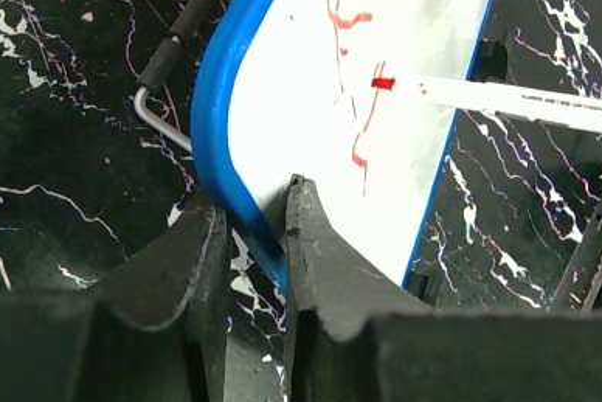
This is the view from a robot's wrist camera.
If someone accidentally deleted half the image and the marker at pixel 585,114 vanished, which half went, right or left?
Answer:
Right
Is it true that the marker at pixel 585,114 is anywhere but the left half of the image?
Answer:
Yes
